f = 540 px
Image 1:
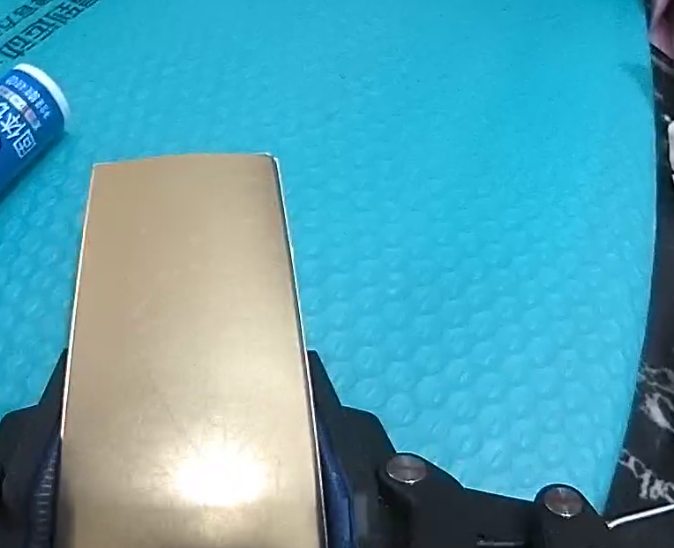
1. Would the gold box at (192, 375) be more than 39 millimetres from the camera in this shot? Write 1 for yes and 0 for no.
1
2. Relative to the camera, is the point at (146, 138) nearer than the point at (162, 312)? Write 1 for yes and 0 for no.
0
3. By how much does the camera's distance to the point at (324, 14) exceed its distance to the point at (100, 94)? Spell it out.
Thirty-eight millimetres.
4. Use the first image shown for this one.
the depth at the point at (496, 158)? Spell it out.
One hundred seventy-nine millimetres.
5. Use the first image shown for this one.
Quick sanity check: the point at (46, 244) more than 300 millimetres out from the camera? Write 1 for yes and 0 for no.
0
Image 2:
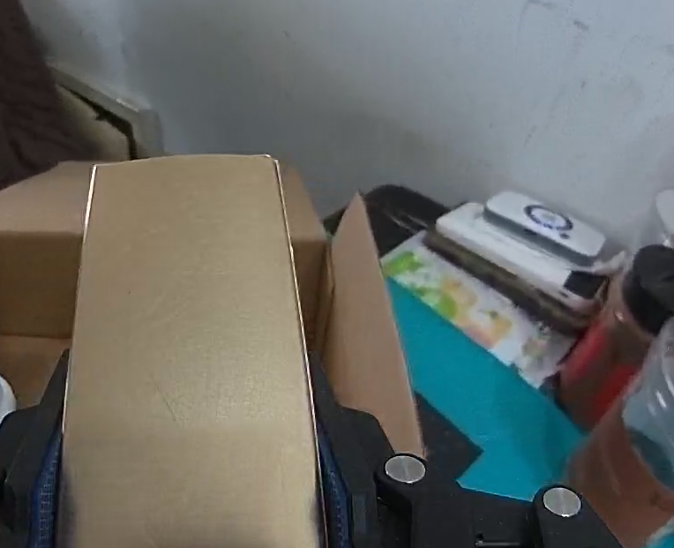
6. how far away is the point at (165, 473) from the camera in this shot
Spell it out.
Eighty-one millimetres.
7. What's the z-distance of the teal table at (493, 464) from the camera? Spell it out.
Two hundred eighty-nine millimetres.
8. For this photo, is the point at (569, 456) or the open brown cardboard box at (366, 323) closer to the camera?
The open brown cardboard box at (366, 323).
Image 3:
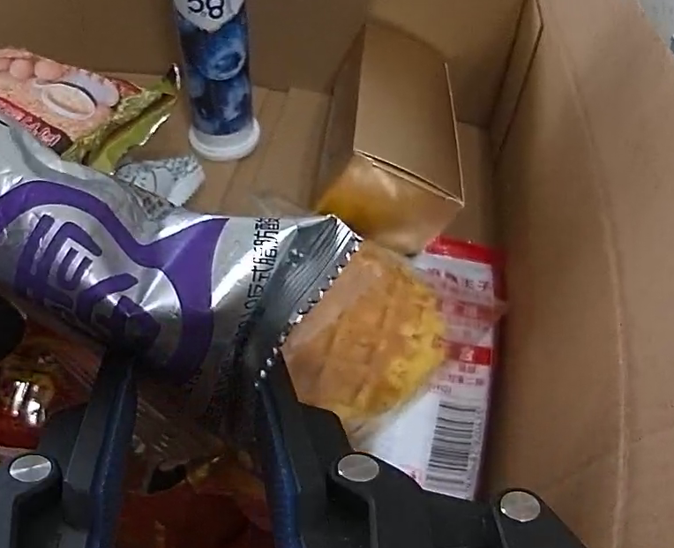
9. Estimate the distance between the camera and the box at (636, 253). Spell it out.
One hundred twelve millimetres.
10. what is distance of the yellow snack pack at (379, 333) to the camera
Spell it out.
One hundred fifty-five millimetres.
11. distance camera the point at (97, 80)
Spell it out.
One hundred fifty-five millimetres.
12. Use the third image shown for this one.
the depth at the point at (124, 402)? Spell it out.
Ninety-two millimetres.
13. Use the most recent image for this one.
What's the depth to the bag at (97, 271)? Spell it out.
Ninety-three millimetres.
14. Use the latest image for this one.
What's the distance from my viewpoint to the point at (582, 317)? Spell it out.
One hundred thirty-one millimetres.
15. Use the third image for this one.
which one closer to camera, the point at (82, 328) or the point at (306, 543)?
The point at (306, 543).
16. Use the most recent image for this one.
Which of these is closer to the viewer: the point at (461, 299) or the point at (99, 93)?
The point at (99, 93).
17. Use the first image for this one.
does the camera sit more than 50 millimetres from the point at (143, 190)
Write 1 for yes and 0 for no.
1
